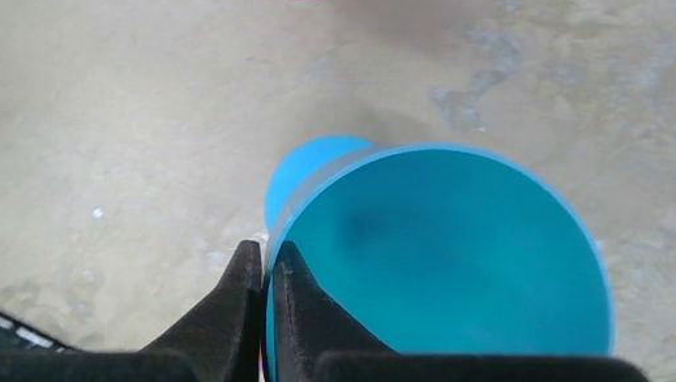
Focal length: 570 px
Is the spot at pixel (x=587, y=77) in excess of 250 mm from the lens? yes
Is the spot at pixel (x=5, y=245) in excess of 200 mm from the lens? yes
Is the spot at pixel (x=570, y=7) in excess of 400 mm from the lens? no
